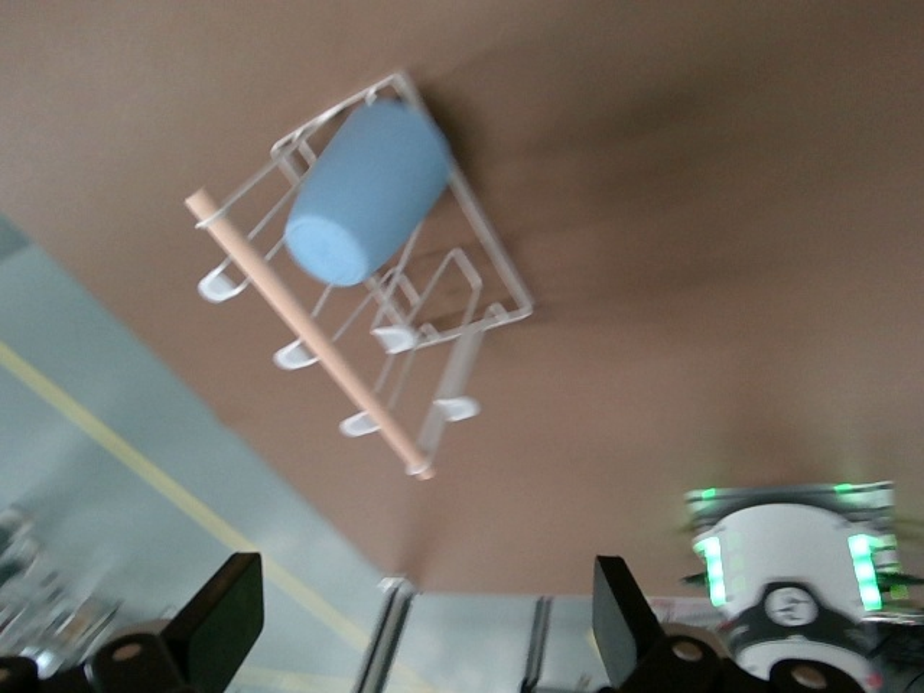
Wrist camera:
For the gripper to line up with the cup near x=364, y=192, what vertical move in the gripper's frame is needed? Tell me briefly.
Nudge it 141 millimetres up.

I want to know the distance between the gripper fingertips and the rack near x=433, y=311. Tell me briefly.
It measures 399 millimetres.

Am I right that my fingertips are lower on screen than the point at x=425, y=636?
No.

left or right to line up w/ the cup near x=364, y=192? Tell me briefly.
Going by the photo, left.

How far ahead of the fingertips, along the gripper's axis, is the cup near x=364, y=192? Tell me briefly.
About 177 millimetres, forward only.

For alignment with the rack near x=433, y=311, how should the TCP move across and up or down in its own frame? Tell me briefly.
Move the gripper 22 millimetres left and 69 millimetres up.

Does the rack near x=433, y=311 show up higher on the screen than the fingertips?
Yes.

